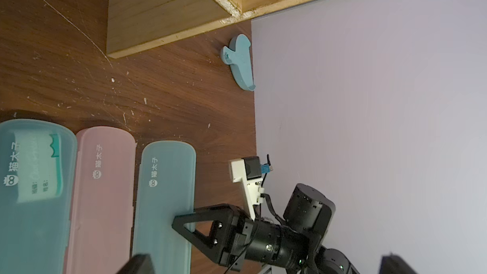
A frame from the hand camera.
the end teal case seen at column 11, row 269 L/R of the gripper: left
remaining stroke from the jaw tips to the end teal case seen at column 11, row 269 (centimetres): 9.4
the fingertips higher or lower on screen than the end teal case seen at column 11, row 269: higher
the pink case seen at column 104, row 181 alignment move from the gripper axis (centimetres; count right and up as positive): [-21.5, -14.0]
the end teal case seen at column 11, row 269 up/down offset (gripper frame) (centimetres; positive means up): -14.5
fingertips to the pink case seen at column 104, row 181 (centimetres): 32.5
